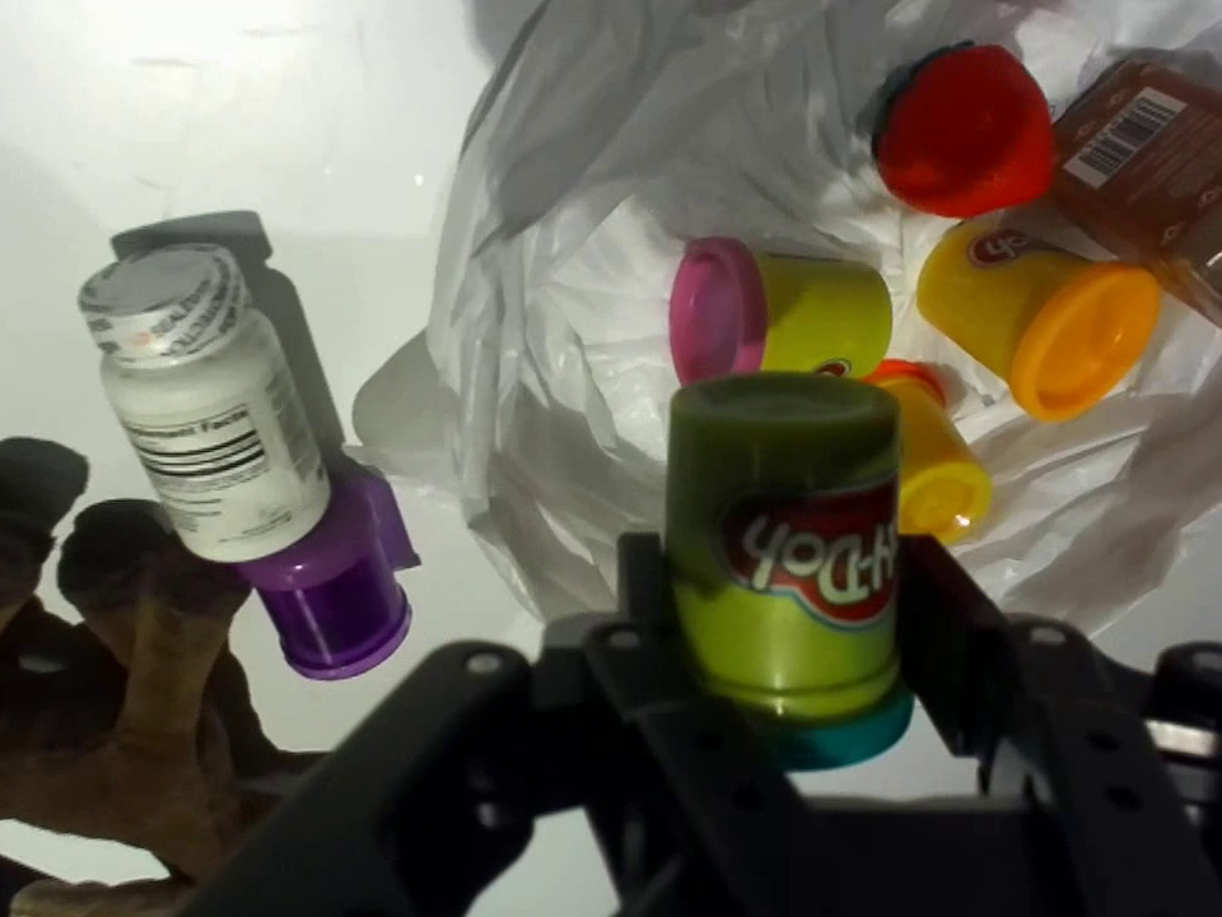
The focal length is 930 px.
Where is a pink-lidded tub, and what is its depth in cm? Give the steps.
Location: (786, 312)
Edge pixels: (669, 311), (891, 303)
Span in pixels = sqrt((891 - 669)**2 + (311 - 303)**2) = 222 px
Physical span ~ 6.8 cm
Distance from the camera = focal length * physical span / span in pixels = 930 * 6.8 / 222 = 28.5 cm
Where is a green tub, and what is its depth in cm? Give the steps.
Location: (798, 611)
Edge pixels: (669, 575), (898, 566)
Span in pixels = sqrt((898 - 669)**2 + (575 - 566)**2) = 229 px
Physical span ~ 3.5 cm
Distance from the camera = focal length * physical span / span in pixels = 930 * 3.5 / 229 = 14.2 cm
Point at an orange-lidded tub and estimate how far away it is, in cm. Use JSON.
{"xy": [1022, 312], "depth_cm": 26.7}
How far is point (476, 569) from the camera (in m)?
0.364
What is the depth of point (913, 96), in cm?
26.5
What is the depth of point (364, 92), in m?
0.250
